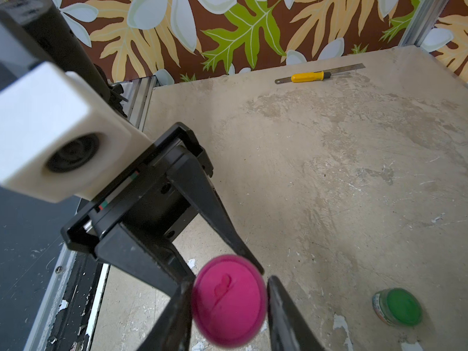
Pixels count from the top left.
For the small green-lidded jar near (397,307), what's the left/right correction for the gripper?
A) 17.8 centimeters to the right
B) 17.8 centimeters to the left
A
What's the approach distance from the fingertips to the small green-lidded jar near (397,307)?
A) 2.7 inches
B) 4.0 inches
A
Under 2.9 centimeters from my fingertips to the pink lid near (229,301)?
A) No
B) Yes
B
